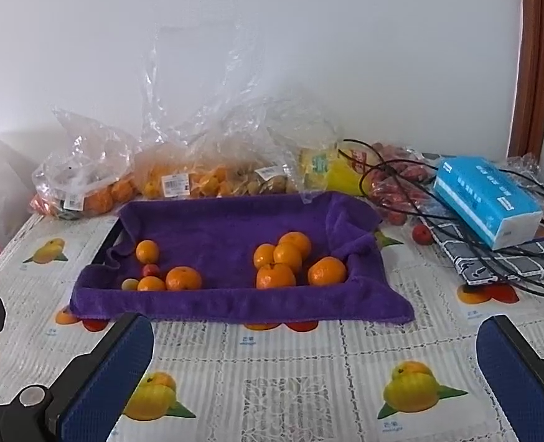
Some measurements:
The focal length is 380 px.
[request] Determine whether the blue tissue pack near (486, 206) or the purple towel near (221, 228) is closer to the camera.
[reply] blue tissue pack
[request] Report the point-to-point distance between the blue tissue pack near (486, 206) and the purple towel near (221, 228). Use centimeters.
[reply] 37
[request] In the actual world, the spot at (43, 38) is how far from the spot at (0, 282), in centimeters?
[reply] 47
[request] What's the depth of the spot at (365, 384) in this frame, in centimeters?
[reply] 32
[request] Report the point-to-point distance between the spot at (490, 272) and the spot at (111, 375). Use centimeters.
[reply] 43
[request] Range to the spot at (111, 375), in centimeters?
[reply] 9
